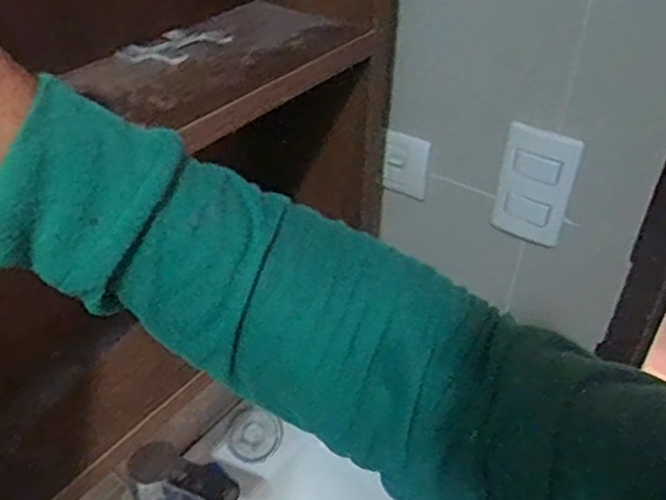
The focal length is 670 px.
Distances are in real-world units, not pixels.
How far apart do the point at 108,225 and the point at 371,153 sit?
43.6 cm

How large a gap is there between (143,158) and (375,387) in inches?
5.92

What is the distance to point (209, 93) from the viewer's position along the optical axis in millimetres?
443

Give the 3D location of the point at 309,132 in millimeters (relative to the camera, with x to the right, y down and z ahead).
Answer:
(-20, -101, 575)

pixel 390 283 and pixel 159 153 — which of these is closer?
pixel 159 153

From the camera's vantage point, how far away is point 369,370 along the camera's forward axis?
1.027ft

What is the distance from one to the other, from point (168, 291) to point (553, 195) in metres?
0.416

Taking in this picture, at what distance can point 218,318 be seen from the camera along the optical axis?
287 millimetres

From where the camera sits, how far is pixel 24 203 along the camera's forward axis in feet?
0.781

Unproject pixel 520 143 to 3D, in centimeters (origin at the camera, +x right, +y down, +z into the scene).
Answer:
(16.5, -9.4, 59.0)

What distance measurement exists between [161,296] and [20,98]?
0.094 m

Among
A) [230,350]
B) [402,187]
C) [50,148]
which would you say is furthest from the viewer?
[402,187]

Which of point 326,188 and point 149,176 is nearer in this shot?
point 149,176

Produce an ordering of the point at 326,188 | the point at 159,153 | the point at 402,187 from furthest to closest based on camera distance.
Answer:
the point at 402,187 → the point at 326,188 → the point at 159,153

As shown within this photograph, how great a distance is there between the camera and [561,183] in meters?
0.583

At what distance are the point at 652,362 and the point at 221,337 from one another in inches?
66.26

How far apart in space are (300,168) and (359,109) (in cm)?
7.4

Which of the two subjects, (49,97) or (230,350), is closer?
(49,97)

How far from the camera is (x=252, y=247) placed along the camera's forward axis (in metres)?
0.281

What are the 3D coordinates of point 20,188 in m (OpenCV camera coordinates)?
(-0.110, -0.022, 0.235)

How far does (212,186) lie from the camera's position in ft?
0.909

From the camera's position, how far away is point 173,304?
0.281 m

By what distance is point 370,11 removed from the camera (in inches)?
21.67
